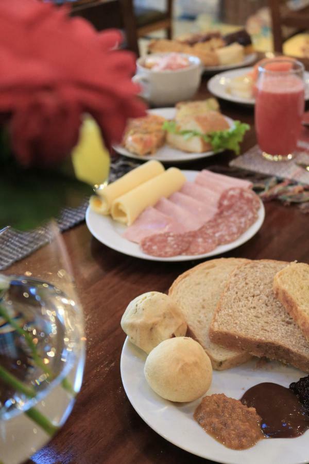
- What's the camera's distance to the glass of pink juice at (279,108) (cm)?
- The camera is 99.0 cm from the glass of pink juice at (279,108).
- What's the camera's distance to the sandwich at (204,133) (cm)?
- The camera is 101.4 cm from the sandwich at (204,133).
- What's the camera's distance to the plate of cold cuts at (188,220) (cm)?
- The camera is 86.6 cm from the plate of cold cuts at (188,220).
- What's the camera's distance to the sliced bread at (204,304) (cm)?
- The camera is 74.9 cm from the sliced bread at (204,304).
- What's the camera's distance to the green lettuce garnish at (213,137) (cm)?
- The camera is 101.2 cm from the green lettuce garnish at (213,137).
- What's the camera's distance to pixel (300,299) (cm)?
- The camera is 71.4 cm from pixel (300,299).
